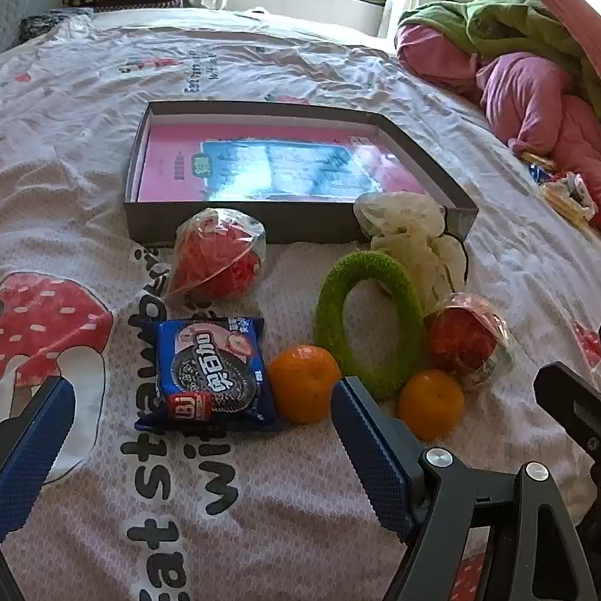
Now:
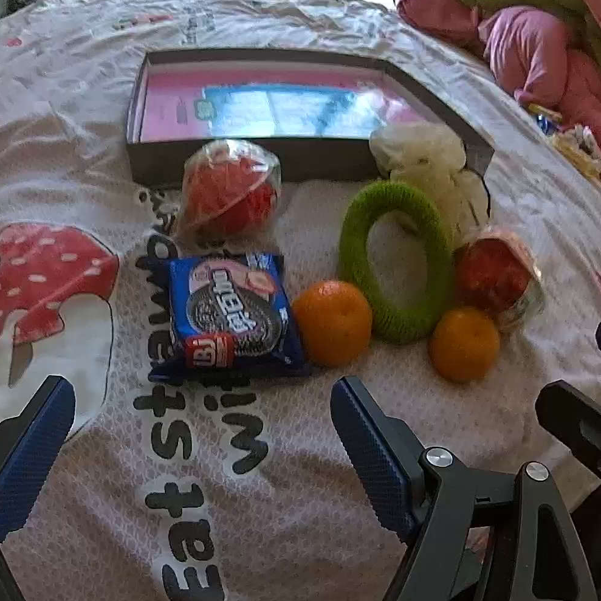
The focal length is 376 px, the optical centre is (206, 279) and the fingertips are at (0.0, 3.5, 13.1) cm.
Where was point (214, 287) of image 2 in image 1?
[197, 349]
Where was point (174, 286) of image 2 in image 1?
[161, 346]
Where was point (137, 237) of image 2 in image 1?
[130, 296]
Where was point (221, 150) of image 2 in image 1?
[210, 219]
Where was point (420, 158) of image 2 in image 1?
[399, 227]
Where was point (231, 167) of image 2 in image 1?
[219, 237]
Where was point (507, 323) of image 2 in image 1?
[473, 384]
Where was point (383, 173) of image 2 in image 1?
[367, 236]
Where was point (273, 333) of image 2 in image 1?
[247, 393]
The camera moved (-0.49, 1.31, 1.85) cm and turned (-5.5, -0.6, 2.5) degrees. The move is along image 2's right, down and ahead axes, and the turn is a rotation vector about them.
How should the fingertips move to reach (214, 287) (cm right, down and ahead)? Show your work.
Same point in image 1: (197, 349)
Lens distortion: small
Corrected for the turn = (197, 349) rotated by (5.5, 0.6, -2.5) degrees = (203, 312)
Disparity in y = 312 − 287 = 25 px
Pixels from centre = 312 − 279 = 33 px
Depth = (focal length × move down − pixels from centre × move ahead) / disparity = (376 × 1.31 − 33 × 1.85) / 25 = (492.56 − 61.05) / 25 = 431.51 / 25 = 17.3 cm
Right of the camera = (x − centre x) × depth / focal length = (214 − 206) × 17.3 / 376 = 0.4 cm
Down from the camera = (y − centre y) × depth / focal length = (287 − 279) × 17.3 / 376 = 0.4 cm
From the fingertips = (right, down, depth) − fingertips = (0.4, 0.4, 17.3) − (0.0, 3.5, 13.1) = (0.4, -3.1, 4.2) cm
Between the fingers? no
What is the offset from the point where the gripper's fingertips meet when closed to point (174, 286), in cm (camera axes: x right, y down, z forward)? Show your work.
Same point in image 1: (161, 346)
Lens distortion: small
Corrected for the turn = (161, 346) rotated by (5.5, 0.6, -2.5) degrees = (168, 311)
Disparity in y = 311 − 286 = 25 px
Pixels from centre = 311 − 279 = 32 px
Depth = (focal length × move down − pixels from centre × move ahead) / disparity = (376 × 1.31 − 32 × 1.85) / 25 = (492.56 − 59.2) / 25 = 433.36 / 25 = 17.3 cm
Right of the camera = (x − centre x) × depth / focal length = (174 − 206) × 17.3 / 376 = -1.5 cm
Down from the camera = (y − centre y) × depth / focal length = (286 − 279) × 17.3 / 376 = 0.3 cm
From the fingertips = (right, down, depth) − fingertips = (-1.5, 0.3, 17.3) − (0.0, 3.5, 13.1) = (-1.5, -3.2, 4.2) cm
Between the fingers? no
